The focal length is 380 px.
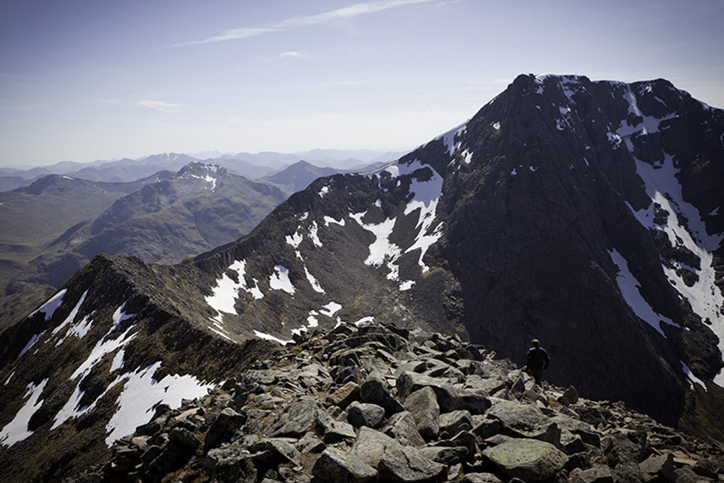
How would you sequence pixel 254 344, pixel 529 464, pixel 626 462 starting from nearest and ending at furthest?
pixel 529 464 < pixel 626 462 < pixel 254 344

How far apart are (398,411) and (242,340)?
57.4m

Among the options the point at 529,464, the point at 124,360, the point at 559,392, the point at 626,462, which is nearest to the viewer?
the point at 529,464

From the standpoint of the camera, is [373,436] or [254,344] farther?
[254,344]

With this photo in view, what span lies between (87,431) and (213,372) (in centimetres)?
1501

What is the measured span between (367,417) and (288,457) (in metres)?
3.12

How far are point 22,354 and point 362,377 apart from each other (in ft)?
264

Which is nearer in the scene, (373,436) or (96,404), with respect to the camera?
(373,436)

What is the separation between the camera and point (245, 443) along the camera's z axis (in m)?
13.1

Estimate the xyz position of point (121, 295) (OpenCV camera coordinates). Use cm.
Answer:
(-4116, 957, 6407)

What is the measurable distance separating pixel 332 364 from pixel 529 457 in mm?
12017

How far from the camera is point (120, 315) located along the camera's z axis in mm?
59960

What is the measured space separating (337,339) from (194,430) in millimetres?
10929

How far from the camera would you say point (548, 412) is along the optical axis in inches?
677

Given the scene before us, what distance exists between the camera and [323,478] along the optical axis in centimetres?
1027

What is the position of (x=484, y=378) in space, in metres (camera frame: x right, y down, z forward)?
(6.27, 7.13, 19.63)

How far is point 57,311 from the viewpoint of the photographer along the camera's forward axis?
243 ft

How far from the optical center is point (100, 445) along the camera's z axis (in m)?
35.8

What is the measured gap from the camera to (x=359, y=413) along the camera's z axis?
535 inches

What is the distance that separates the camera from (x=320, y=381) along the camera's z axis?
18435 millimetres

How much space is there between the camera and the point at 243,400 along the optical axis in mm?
17058

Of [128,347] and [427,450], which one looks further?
[128,347]

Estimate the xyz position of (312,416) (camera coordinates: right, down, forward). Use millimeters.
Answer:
(-1818, 6436, 13762)
